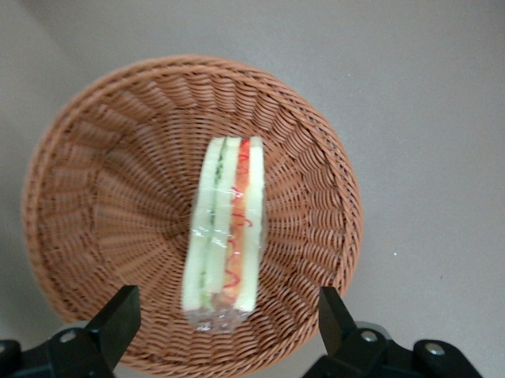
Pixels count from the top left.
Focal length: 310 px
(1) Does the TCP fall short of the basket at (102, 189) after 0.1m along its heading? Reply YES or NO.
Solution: YES
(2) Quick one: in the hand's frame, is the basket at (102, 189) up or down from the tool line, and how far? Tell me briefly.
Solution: You'd move 0.033m up.
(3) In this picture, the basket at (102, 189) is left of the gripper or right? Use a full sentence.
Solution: Aligning the TCP with the basket at (102, 189) requires a shift to the left.
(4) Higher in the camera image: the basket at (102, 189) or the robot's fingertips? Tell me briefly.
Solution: In the camera image, the basket at (102, 189) appears higher than the robot's fingertips.
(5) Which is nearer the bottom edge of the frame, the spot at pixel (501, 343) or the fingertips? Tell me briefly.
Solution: The spot at pixel (501, 343) is closer to the bottom edge than the fingertips.
